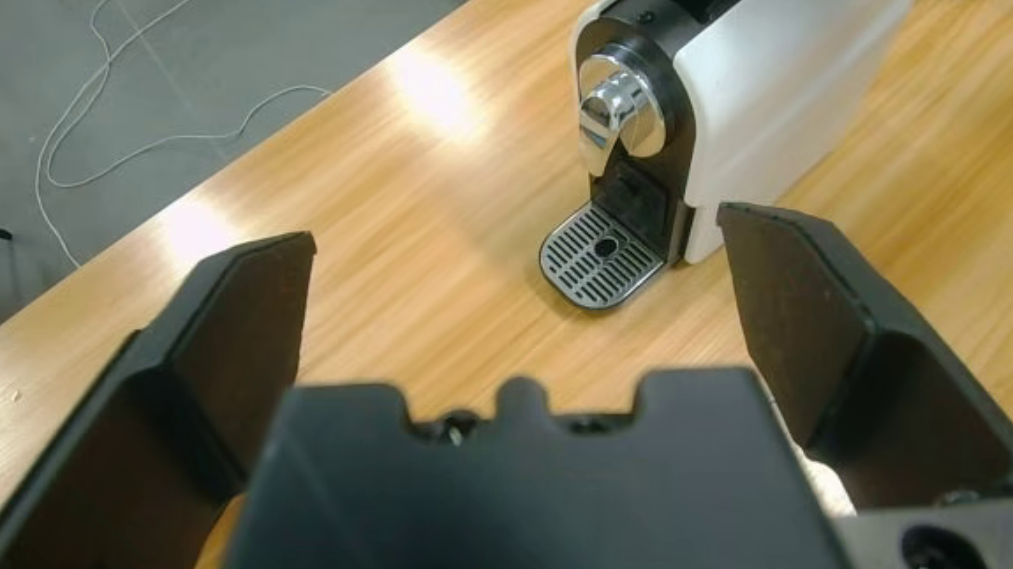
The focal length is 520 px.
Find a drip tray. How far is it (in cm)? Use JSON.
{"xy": [591, 258], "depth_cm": 41.6}
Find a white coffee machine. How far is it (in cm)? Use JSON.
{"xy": [724, 67], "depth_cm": 25.3}
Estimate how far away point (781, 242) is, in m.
0.100
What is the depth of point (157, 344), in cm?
7.7
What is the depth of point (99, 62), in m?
2.055
